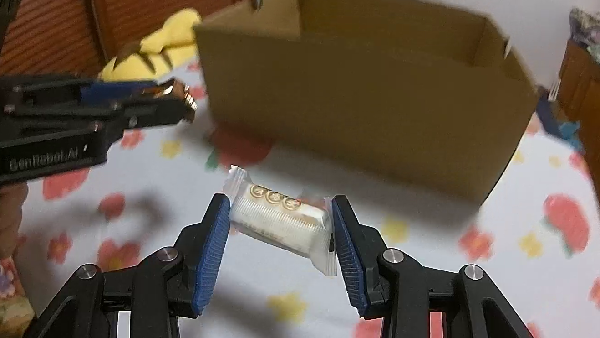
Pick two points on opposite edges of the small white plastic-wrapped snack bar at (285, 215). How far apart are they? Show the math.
Actual size ≈ 2.2 cm
Opposite edges: (271, 244), (294, 198)
Size in pixels = √((294 - 271)² + (244 - 198)²) = 51 px
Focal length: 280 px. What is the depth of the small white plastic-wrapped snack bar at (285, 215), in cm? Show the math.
Depth = focal length × actual size / size in pixels = 280 × 2.2 / 51 = 12.1 cm
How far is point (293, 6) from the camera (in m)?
0.408
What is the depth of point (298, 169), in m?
0.262
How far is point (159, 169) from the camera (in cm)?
27.1
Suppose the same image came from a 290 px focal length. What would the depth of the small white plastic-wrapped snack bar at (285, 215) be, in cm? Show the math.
Depth = focal length × actual size / size in pixels = 290 × 2.2 / 51 = 12.5 cm
